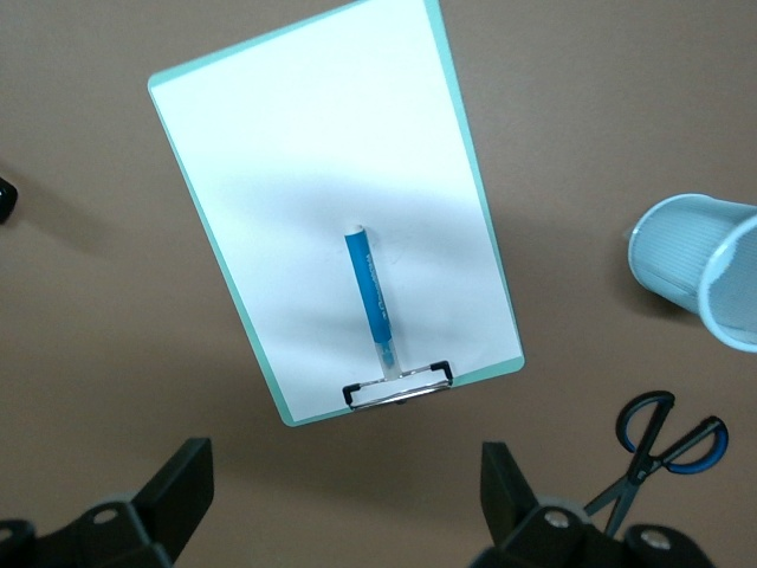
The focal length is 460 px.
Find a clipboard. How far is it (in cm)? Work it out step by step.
Pixel: (319, 127)
Endpoints: (288, 26), (374, 379)
Size in pixels = sqrt((374 - 288)^2 + (379 - 26)^2) = 363 px
True size ≈ 28.3 cm
Depth = focal length * true size / size in pixels = 460 * 28.3 / 363 = 35.9 cm
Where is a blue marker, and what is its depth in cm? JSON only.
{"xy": [356, 239], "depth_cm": 35.3}
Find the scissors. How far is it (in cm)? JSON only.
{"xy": [645, 464], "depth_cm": 40.6}
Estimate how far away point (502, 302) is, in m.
0.375
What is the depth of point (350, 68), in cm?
33.1
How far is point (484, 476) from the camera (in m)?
0.144
